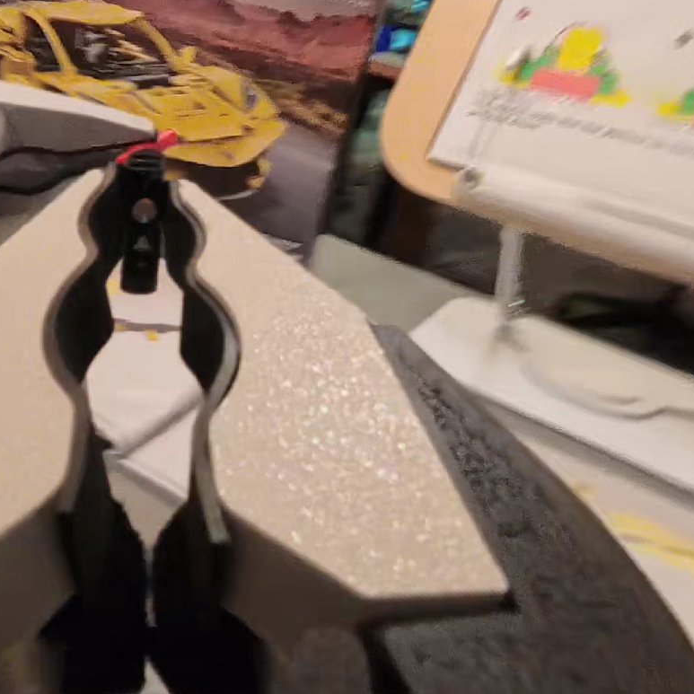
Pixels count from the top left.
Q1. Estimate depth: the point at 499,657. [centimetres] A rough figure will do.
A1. 7

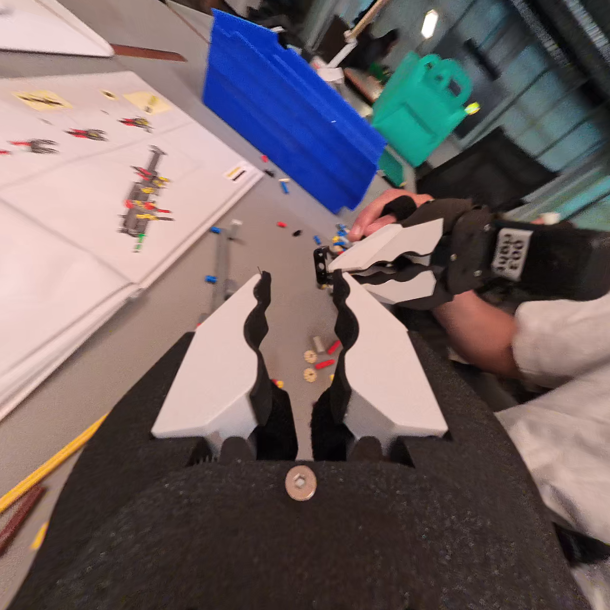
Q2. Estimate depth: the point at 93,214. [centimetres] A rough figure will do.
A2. 19

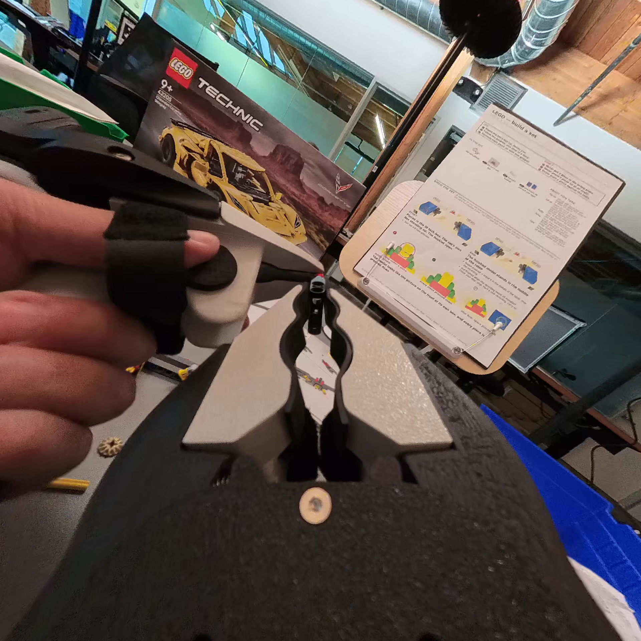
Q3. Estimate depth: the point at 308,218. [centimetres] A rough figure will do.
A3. 51

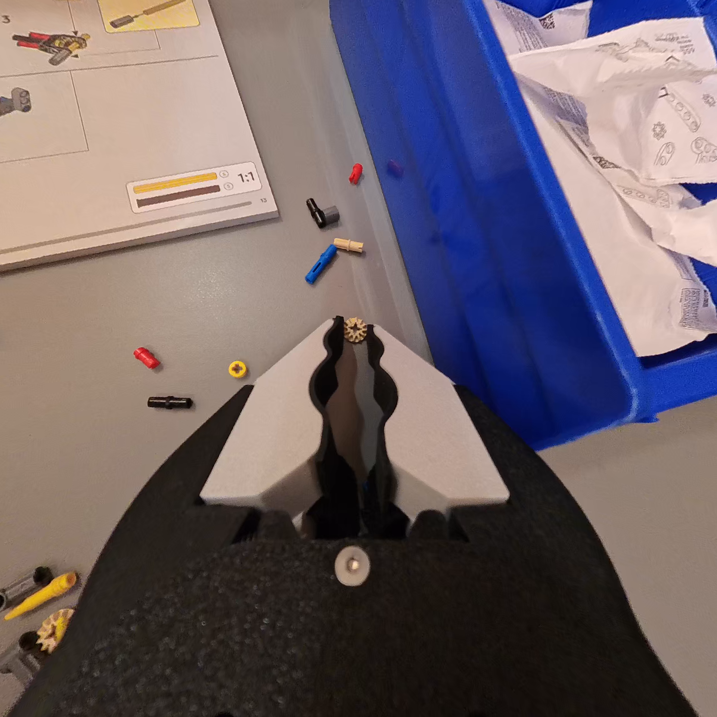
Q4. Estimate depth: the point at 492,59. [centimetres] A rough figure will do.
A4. 7

